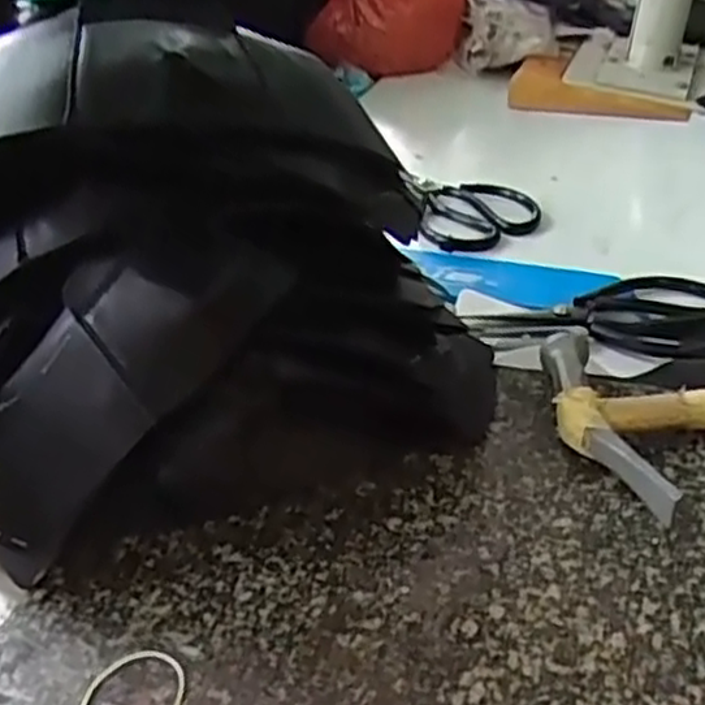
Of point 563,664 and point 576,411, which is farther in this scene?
point 576,411

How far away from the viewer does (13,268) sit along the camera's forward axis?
399mm

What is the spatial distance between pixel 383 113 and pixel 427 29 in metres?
0.124

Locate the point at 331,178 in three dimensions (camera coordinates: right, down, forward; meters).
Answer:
(-0.010, -0.082, 0.415)

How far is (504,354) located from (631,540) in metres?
0.163

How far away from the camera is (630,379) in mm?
539

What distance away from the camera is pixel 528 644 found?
38.8 cm

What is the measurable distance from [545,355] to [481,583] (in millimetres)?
161

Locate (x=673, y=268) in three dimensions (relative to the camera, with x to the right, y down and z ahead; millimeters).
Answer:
(407, -106, 1098)

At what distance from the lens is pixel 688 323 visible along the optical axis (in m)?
0.570

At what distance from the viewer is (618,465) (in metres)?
0.455

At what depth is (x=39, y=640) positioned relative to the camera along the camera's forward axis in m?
0.412

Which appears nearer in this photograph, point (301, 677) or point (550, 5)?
point (301, 677)

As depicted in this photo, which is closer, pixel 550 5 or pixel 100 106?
pixel 100 106

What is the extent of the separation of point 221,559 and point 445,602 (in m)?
0.113

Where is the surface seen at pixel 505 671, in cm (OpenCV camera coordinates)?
(6.6, 13.7, 37.8)

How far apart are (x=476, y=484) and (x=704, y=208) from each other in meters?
0.653

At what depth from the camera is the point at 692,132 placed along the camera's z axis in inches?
33.50

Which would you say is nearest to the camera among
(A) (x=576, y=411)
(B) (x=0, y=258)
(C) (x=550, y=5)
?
(B) (x=0, y=258)

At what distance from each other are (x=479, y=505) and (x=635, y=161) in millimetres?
583

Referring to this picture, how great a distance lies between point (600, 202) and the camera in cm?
99.5

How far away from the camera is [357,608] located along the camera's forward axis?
41.2 centimetres

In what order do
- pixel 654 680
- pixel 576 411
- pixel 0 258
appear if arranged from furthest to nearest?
pixel 576 411 → pixel 0 258 → pixel 654 680
